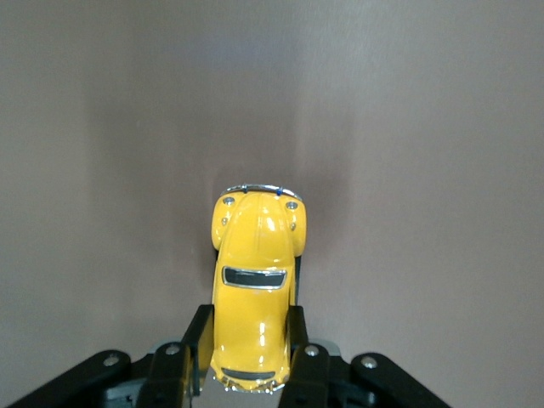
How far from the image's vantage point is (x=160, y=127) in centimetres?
17.2

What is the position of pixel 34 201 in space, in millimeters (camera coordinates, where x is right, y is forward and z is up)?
(-132, 180, 2)

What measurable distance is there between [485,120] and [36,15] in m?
0.236

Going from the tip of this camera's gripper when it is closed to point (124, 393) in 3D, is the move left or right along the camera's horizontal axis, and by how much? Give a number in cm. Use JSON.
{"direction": "left", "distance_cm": 3.7}

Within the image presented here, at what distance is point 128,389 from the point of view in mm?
105

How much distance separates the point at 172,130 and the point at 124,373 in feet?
0.377

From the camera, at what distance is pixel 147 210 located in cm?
17.9

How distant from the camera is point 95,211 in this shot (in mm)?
179

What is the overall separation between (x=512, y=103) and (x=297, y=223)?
4.95 inches

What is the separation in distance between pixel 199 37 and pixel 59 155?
9.8 cm

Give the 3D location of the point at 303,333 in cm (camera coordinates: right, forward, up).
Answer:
(1.2, 13.1, -5.1)

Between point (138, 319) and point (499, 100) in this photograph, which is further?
point (138, 319)

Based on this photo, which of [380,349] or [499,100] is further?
[380,349]

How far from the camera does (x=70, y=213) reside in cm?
18.0

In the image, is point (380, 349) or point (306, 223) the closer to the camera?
point (306, 223)

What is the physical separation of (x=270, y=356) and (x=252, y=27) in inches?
6.33

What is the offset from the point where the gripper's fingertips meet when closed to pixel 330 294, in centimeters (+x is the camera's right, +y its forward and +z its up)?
(4.2, 1.8, 1.0)

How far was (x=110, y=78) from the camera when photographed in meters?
0.170

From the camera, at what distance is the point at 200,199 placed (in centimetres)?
17.7

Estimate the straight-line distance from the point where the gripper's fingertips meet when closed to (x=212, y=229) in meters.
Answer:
0.051

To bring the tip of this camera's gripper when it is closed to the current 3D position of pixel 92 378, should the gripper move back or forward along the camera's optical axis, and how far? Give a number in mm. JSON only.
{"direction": "back", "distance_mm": 63}

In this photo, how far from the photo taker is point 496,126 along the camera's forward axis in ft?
0.550

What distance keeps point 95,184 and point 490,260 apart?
219 millimetres

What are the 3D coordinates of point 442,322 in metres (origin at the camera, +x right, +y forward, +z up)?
(0.094, 0.183, -0.066)

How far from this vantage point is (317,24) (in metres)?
0.164
